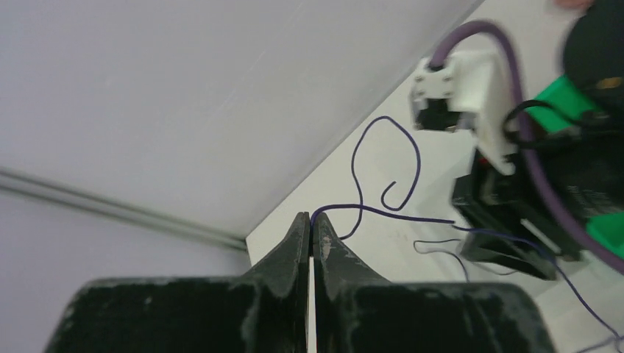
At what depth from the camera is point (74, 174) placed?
53.7 centimetres

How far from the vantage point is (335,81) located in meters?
0.59

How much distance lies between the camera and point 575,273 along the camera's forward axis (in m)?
0.34

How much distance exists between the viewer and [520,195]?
0.641 ft

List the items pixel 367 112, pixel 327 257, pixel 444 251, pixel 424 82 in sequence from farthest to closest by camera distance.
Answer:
pixel 367 112
pixel 444 251
pixel 424 82
pixel 327 257

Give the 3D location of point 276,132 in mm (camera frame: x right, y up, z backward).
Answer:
(-79, 87, -619)

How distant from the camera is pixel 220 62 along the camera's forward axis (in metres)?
0.50

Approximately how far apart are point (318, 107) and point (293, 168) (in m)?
0.15

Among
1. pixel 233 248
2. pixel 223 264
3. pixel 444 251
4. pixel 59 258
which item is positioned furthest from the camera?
pixel 233 248

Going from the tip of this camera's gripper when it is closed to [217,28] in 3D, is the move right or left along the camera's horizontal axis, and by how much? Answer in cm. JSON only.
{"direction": "left", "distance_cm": 14.5}

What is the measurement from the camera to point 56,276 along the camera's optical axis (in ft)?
1.51

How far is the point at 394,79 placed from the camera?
2.046 feet

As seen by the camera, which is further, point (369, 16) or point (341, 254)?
point (369, 16)

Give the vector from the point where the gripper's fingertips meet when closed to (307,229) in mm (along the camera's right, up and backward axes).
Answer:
(-1, 0, 33)

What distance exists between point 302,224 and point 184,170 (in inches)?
21.42

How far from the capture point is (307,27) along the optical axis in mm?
508

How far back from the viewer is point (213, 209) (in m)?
0.69

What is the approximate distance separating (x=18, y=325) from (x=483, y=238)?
0.54m

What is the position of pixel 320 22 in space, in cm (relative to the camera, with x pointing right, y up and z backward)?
(0.6, 25.0, -51.0)

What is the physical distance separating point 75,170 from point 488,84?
0.62 metres

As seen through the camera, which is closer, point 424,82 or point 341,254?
point 341,254

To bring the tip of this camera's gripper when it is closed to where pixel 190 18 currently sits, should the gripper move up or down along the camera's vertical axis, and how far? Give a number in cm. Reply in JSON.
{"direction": "up", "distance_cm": 24.3}

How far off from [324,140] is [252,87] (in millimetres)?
197

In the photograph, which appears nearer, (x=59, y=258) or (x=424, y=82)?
(x=424, y=82)

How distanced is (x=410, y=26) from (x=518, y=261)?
0.46 meters

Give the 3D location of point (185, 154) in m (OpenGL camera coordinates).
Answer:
(-0.242, 0.042, -0.585)

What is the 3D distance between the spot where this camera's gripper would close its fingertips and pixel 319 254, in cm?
5.7
